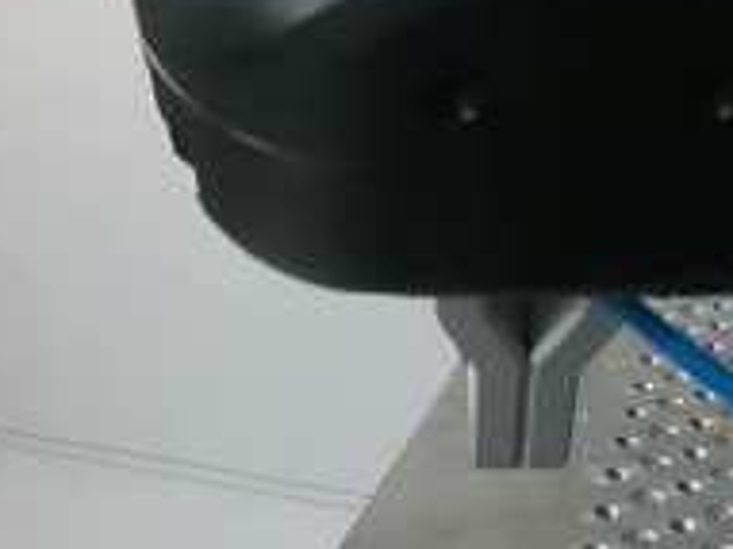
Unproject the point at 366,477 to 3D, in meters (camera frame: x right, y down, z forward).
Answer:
(-0.001, 0.262, 1.486)

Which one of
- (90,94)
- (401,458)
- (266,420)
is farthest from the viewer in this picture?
(266,420)

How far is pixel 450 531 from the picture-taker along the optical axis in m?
0.296

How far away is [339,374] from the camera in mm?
1442

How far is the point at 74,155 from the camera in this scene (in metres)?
1.454

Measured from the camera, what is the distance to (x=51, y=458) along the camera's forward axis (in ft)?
5.310

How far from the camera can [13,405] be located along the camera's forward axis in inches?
64.42

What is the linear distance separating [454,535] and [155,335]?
1255mm

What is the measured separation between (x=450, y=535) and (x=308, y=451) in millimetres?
1223

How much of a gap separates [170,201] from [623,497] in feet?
3.836

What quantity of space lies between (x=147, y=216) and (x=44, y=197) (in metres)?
0.142

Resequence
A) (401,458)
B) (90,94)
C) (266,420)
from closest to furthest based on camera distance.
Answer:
(401,458)
(90,94)
(266,420)

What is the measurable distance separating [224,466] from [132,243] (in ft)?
1.047

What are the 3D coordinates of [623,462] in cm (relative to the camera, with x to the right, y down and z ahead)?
(7.4, 5.4, 32.9)

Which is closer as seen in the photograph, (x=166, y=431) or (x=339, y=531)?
(x=339, y=531)

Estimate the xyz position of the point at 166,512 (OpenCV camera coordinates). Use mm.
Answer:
(-257, 306, 1497)

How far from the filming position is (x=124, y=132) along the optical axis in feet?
4.652

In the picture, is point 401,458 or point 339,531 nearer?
point 401,458

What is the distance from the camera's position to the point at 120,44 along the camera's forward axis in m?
1.377

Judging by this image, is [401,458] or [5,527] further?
[5,527]

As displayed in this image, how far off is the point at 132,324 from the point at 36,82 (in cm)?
31.4

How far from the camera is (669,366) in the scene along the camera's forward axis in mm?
391

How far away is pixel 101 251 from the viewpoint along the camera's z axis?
1.493 meters
